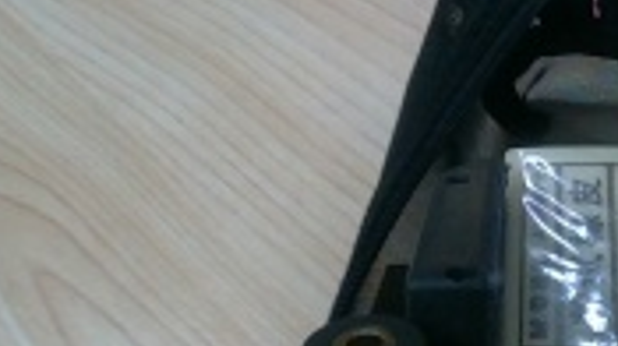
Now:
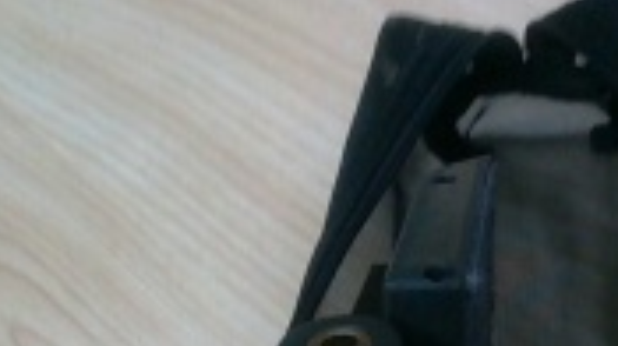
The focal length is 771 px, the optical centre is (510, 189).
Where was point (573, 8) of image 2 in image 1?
out of view
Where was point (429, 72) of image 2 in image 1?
[497, 18]
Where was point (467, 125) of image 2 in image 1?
[525, 87]
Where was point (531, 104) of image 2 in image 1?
[595, 67]
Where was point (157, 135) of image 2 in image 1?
[195, 82]
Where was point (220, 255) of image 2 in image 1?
[257, 208]
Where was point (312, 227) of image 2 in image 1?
[356, 183]
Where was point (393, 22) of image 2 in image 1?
out of view
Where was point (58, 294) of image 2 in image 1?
[85, 239]
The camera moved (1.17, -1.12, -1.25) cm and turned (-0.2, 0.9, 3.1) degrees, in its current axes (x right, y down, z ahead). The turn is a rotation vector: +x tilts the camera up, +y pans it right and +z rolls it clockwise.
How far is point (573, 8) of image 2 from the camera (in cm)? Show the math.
Match in image 1: out of view, so can't triangulate
Depth by eye ≈ 17.8 cm
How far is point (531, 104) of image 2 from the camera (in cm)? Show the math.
Match in image 1: (595, 67)
Lens distortion: small
With the camera's turn undone = (595, 67) rotated by (0.2, -0.9, -3.1) degrees = (576, 60)
Shift in x = 576 − 531 = 45 px
Pixels from centre = 576 − 510 = 66 px
Depth = (focal length × move right − pixels from centre × move ahead) / shift = (771 × 1.17 − 66 × (-1.25)) / 45 = (902.07 − (-82.5)) / 45 = 984.57 / 45 = 21.9 cm
